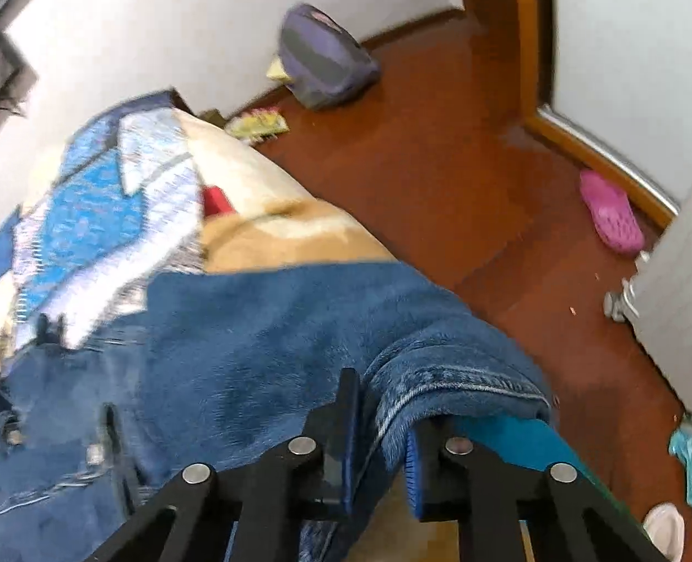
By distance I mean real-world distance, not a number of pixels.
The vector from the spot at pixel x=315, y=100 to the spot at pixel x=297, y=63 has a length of one hundred seventy-nine millimetres.
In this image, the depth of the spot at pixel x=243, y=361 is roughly one hundred fifty-six millimetres.
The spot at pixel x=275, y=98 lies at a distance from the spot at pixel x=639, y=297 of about one thousand five hundred eighteen millimetres.
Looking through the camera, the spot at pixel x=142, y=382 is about one hundred seventy-seven millimetres away.
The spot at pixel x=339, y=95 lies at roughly one thousand one hundred twenty-five millimetres from the camera.
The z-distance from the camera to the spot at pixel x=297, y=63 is one thousand one hundred twelve millimetres.
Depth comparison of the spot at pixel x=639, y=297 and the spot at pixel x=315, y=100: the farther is the spot at pixel x=315, y=100.
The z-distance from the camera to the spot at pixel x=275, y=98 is one thousand three hundred sixty-five millimetres.
